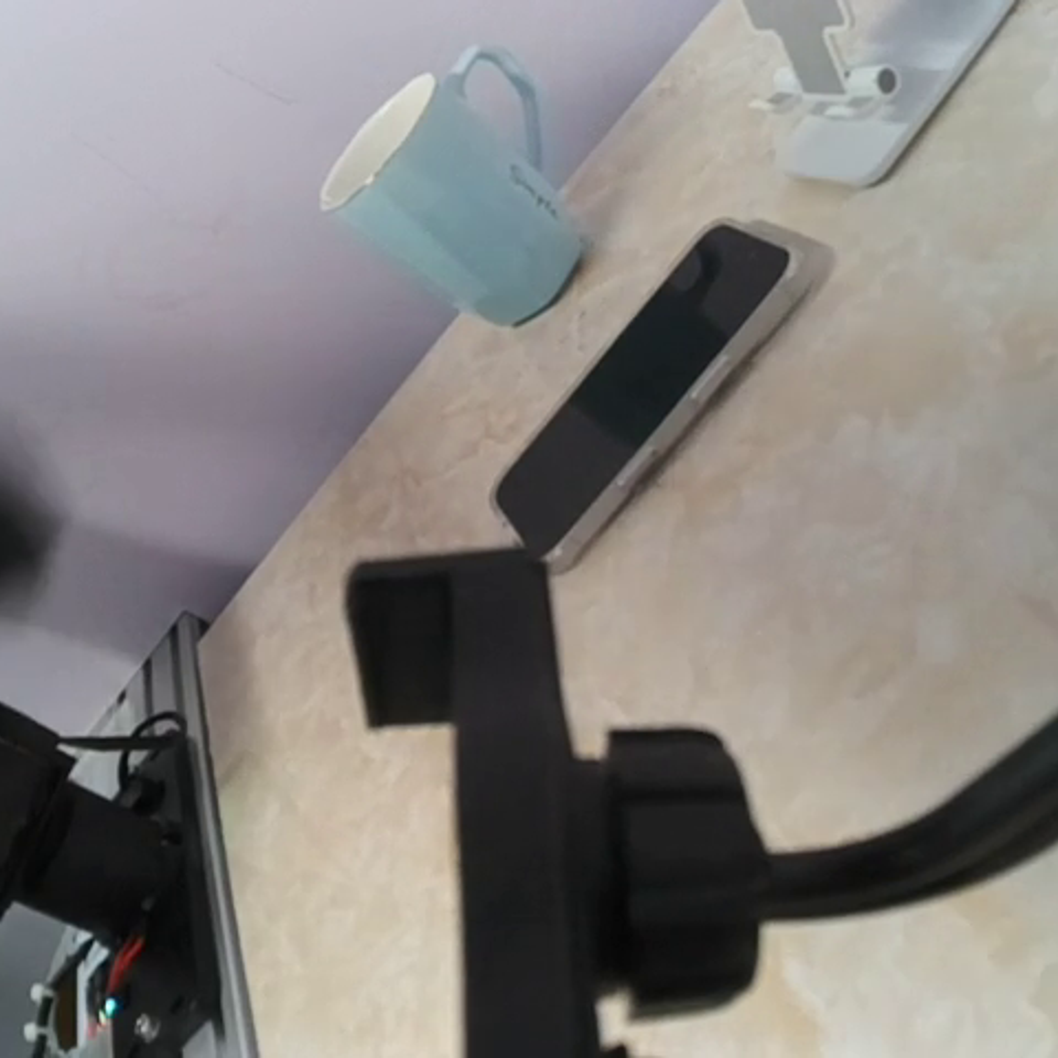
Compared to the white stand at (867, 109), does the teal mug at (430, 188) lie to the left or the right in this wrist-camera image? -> Left.
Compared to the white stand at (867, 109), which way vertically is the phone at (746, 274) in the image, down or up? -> Down.
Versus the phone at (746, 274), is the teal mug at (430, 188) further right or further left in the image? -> Left.
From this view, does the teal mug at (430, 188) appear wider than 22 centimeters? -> No.
